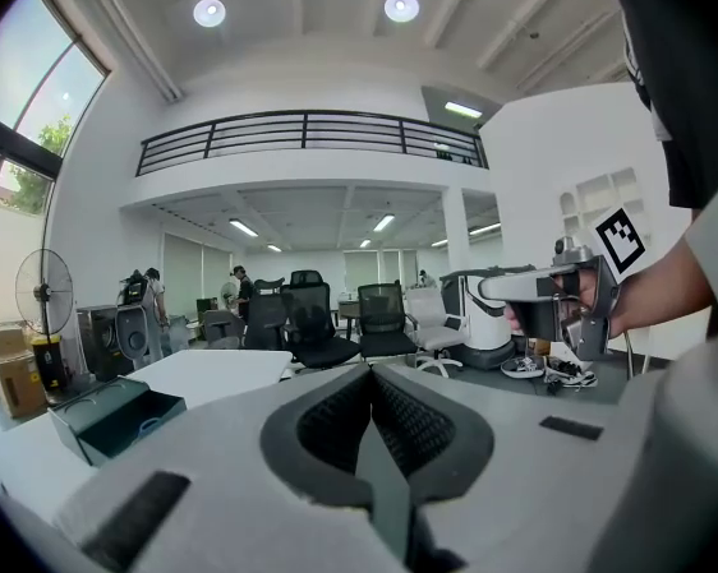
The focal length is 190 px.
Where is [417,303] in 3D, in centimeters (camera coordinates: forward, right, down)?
(227.2, 70.1, 20.7)

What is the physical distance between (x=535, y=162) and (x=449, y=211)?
1520 millimetres

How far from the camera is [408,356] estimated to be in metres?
2.247

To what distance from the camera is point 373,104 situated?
2600 millimetres

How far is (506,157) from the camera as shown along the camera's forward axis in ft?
7.390

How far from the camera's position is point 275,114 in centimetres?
228.2

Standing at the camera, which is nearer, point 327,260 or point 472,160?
point 472,160

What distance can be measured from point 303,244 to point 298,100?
15.452 feet

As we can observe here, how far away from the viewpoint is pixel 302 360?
147.8 centimetres

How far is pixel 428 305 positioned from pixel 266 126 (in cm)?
363.9

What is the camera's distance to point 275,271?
6.805 m

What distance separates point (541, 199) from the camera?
6.087 feet

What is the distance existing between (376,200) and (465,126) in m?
4.277

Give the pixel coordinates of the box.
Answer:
[114, 414]

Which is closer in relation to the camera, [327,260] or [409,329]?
[409,329]

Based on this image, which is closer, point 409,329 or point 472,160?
point 409,329

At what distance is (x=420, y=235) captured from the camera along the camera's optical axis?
19.838 feet

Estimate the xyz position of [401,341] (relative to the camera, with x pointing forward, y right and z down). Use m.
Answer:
(1.839, 0.415, 0.543)
